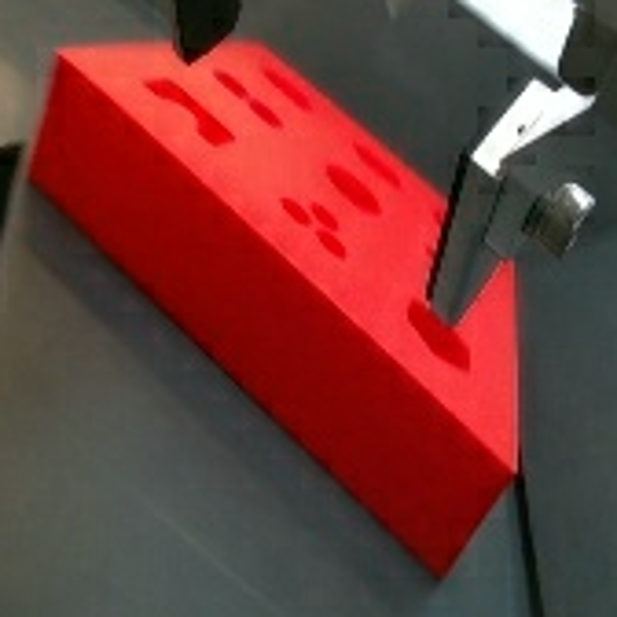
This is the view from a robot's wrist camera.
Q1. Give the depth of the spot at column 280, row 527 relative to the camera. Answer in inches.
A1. It's about 8.4 inches away.

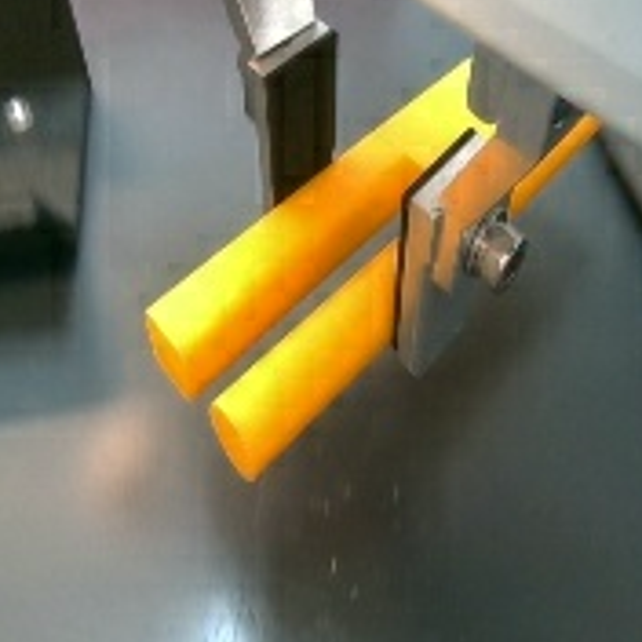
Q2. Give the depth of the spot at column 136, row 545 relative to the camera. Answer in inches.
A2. It's about 5.9 inches away.

